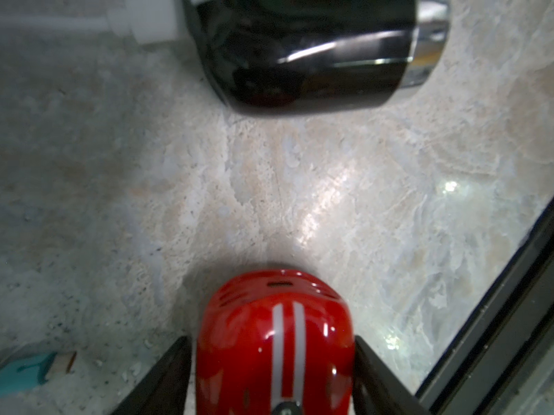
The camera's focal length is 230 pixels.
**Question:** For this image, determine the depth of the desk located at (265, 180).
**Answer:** 91 mm from the camera.

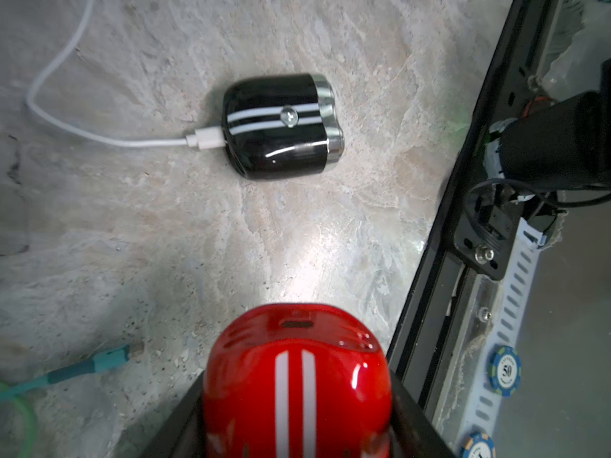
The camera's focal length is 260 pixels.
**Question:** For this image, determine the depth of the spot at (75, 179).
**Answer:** 130 mm from the camera.

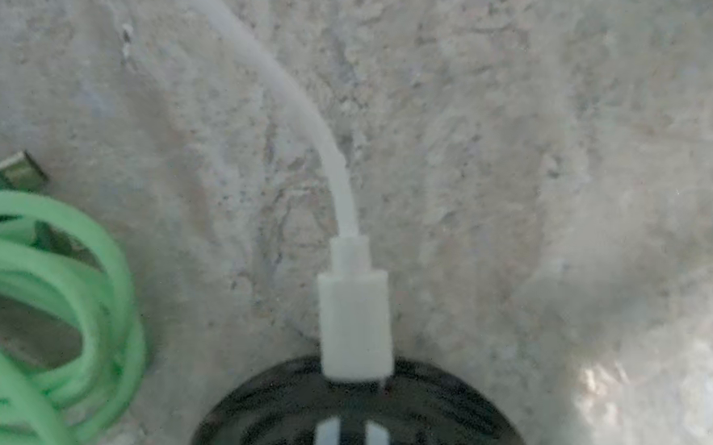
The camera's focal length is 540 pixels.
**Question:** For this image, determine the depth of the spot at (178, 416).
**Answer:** 105 mm from the camera.

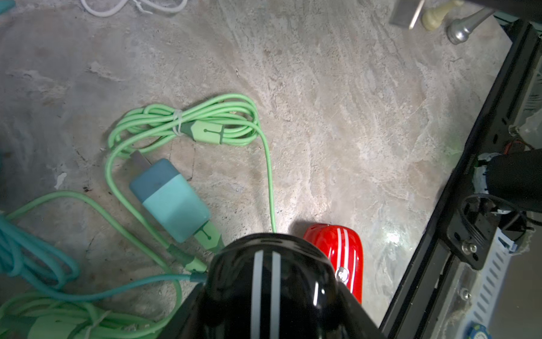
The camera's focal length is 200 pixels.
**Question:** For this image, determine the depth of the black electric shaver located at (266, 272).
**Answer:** 76 mm from the camera.

